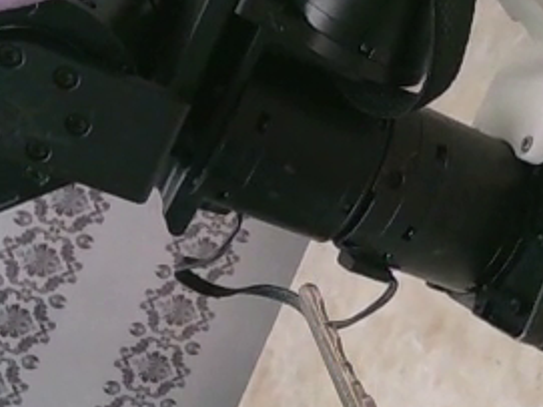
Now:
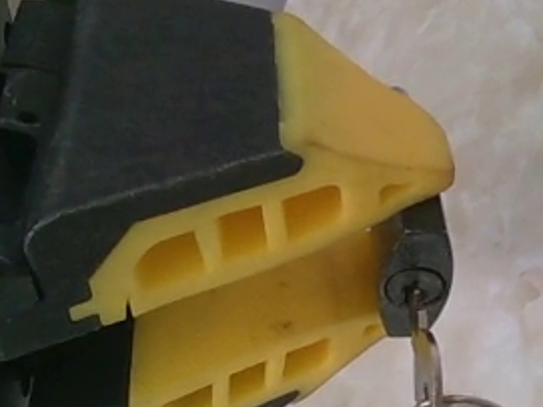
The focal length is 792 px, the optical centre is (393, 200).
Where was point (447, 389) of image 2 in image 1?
hidden
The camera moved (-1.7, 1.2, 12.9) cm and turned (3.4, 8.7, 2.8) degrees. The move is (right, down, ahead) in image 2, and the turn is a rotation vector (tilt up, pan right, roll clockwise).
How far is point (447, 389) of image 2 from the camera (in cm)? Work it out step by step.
Match in image 1: hidden, so can't triangulate
Estimated depth ≈ 29.3 cm
